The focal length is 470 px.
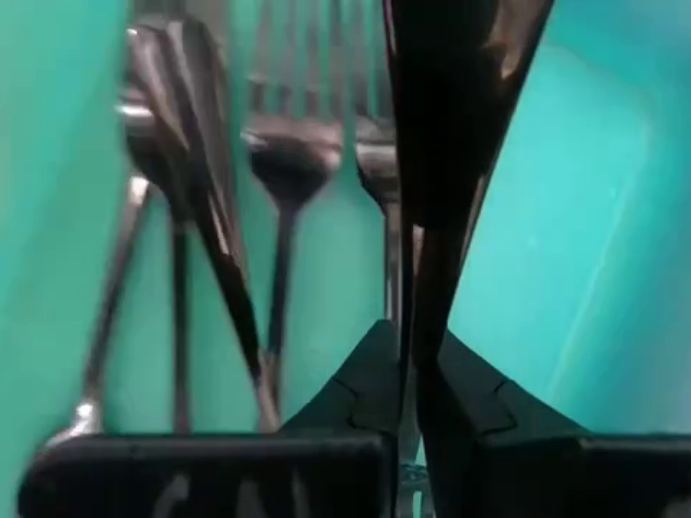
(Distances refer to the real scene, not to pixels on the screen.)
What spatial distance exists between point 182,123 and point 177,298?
4.9cm

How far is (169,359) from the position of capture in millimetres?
137

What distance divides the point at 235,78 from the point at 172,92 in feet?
0.058

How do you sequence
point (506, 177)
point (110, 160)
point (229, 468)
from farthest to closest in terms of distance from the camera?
point (506, 177) > point (110, 160) > point (229, 468)

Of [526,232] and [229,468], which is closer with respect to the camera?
[229,468]

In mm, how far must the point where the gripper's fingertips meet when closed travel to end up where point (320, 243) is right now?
47

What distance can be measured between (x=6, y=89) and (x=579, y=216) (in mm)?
178

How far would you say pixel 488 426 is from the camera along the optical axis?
6.0 cm

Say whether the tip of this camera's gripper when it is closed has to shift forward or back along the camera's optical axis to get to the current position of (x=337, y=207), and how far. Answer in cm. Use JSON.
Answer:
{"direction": "forward", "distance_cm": 3.4}

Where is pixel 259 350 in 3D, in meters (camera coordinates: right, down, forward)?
(-0.025, 0.027, 0.141)

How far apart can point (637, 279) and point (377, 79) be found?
0.360ft

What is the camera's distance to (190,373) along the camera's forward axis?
13.8cm

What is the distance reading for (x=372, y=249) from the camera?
0.477 ft

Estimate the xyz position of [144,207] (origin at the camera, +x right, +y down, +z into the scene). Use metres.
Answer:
(-0.056, -0.014, 0.133)

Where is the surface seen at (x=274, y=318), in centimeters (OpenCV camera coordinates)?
(-2.1, 1.8, 14.1)

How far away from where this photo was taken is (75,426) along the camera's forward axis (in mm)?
133

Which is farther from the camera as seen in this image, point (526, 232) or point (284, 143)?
point (526, 232)

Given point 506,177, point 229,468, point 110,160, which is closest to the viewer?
point 229,468

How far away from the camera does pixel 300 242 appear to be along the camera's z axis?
14.2 centimetres

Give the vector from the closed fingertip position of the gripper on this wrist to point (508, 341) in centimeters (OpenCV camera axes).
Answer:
(4.2, 0.9, 5.0)

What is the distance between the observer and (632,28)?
0.143m

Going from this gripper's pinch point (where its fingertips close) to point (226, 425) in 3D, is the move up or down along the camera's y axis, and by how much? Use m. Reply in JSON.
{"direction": "down", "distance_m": 0.031}

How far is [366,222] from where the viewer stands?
144 mm

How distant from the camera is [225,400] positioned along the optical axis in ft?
0.459

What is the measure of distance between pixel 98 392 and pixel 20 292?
35 mm

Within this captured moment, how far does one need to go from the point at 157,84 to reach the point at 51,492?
11.5 cm
